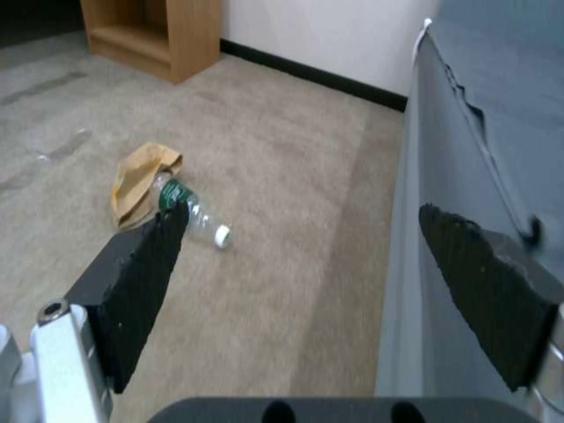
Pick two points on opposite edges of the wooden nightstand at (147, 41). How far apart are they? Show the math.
Real span: about 50.6 cm
Edge pixels: (88, 41), (220, 41)
Span in the image = 220 - 88 = 132 px
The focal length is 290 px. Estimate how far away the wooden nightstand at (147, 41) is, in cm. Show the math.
Distance from the camera = focal length * real span / span in the image = 290 * 50.6 / 132 = 111.2 cm
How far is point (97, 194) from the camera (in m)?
0.62
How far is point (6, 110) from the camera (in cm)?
78.2
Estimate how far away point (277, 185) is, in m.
0.73
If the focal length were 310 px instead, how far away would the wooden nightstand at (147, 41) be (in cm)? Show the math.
Distance from the camera = focal length * real span / span in the image = 310 * 50.6 / 132 = 118.8 cm
